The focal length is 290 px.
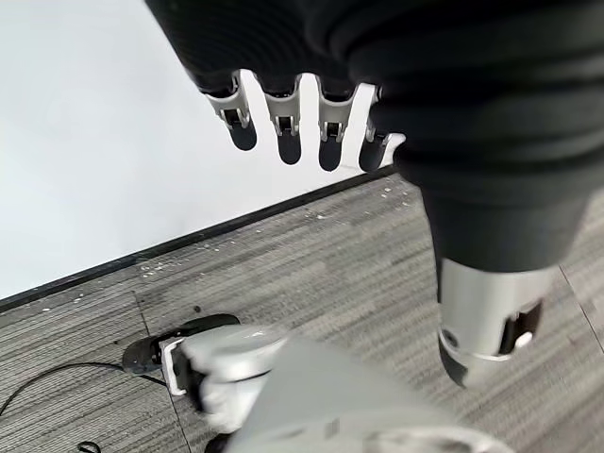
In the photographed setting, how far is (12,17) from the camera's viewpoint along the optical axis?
0.14 m

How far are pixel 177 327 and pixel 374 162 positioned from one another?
0.54m

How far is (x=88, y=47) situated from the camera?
176 mm

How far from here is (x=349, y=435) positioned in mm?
150

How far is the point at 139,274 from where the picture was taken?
0.58 meters

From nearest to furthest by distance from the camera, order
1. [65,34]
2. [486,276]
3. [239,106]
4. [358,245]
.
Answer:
[486,276], [239,106], [65,34], [358,245]

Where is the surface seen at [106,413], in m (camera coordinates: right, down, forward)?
(-0.359, 0.304, 0.525)

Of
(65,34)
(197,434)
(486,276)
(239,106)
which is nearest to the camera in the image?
(486,276)

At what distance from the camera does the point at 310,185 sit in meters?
0.63

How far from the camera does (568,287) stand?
30.14 inches

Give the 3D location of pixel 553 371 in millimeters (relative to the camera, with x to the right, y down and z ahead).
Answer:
(574, 305, 700)

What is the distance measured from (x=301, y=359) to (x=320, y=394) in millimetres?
39

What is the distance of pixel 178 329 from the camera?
57.5 cm

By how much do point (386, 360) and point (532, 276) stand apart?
2.110 feet

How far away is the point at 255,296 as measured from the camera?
2.029 feet

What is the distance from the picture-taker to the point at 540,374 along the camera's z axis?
0.69 metres

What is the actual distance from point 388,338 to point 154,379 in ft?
1.55

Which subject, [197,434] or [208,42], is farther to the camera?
[197,434]

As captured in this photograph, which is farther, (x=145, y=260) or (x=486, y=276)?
(x=145, y=260)

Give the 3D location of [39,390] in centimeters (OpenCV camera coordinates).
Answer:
(-47.0, 25.8, 51.2)

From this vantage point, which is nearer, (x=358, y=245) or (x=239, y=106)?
(x=239, y=106)

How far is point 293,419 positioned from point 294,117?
16.3cm

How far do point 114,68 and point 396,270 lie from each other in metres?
0.63
